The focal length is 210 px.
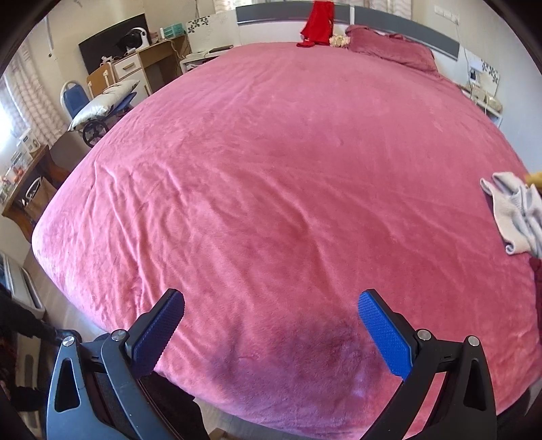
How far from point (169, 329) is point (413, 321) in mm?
208

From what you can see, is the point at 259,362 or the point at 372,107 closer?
the point at 259,362

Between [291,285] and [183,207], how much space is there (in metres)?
0.171

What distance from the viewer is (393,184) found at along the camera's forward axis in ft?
0.796

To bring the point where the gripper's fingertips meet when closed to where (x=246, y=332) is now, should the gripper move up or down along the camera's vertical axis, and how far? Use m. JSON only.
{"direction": "down", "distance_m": 0.059}

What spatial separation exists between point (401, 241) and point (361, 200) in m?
0.071

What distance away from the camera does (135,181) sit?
303 mm

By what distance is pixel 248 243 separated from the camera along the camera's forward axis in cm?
22.1

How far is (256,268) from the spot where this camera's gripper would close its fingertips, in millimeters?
76

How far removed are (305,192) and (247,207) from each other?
0.072 m

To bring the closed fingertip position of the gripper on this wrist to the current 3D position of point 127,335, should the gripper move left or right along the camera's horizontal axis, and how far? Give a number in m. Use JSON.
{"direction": "left", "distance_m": 0.059}

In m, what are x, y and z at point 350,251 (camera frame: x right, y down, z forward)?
(0.084, 0.022, 0.203)

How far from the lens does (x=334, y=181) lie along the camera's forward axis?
0.253m

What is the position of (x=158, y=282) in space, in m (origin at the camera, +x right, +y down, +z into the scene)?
(-0.126, 0.059, 0.208)

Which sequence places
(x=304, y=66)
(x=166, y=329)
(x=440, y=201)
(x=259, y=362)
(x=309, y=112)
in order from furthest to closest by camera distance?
(x=304, y=66), (x=309, y=112), (x=440, y=201), (x=259, y=362), (x=166, y=329)

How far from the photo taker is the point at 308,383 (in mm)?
144

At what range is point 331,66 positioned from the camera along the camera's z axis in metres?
0.564

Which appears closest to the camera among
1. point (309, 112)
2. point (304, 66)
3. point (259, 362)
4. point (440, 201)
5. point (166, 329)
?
point (166, 329)

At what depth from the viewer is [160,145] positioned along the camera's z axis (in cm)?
34.6

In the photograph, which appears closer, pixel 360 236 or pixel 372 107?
pixel 360 236

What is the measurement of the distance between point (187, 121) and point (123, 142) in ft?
0.643

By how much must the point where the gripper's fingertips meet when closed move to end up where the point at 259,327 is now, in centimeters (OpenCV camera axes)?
(-0.9, 5.4, 4.5)

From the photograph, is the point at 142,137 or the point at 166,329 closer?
the point at 166,329

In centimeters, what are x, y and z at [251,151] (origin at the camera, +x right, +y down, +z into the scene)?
(-2.7, -11.9, 29.6)

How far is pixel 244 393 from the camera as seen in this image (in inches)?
5.79

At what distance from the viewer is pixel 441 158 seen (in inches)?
10.48

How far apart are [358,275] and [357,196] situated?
3.97 inches
